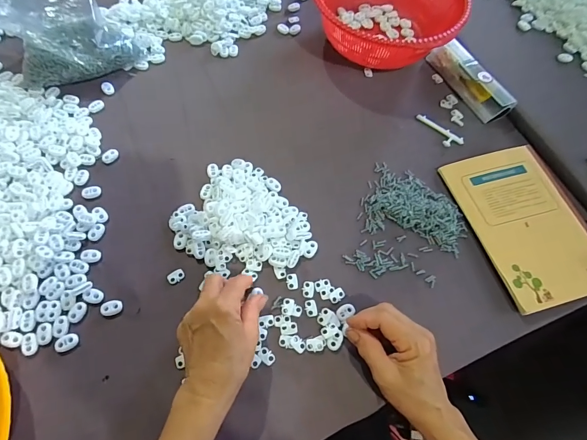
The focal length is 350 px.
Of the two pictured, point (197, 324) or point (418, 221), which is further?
point (418, 221)

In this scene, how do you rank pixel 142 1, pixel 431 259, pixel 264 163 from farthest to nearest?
1. pixel 142 1
2. pixel 264 163
3. pixel 431 259

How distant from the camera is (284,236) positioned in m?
0.431

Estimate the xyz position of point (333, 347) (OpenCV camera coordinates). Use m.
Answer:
(0.042, 0.137, 0.385)

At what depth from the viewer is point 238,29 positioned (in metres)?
0.599

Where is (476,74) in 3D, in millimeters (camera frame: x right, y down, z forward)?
(281, -224, 552)

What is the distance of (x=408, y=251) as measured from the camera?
44.6cm

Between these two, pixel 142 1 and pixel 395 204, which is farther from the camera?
pixel 142 1

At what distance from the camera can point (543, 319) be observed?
0.418 meters

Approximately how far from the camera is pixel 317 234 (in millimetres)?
443

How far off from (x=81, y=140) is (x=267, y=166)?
0.257 meters

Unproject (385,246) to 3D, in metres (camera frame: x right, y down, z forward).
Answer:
(0.115, 0.033, 0.447)

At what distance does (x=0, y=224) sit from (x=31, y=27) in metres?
0.281

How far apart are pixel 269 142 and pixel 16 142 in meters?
0.341

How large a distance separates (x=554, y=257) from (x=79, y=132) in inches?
25.17

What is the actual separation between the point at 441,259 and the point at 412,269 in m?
0.040

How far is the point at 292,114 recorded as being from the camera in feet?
1.775

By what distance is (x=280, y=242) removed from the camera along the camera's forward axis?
427 millimetres

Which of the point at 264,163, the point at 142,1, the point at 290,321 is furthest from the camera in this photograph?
the point at 142,1

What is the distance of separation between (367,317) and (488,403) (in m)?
0.656

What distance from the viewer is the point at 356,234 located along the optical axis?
45.2 cm

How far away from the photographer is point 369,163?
0.505 meters

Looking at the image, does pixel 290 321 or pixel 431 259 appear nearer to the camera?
pixel 290 321
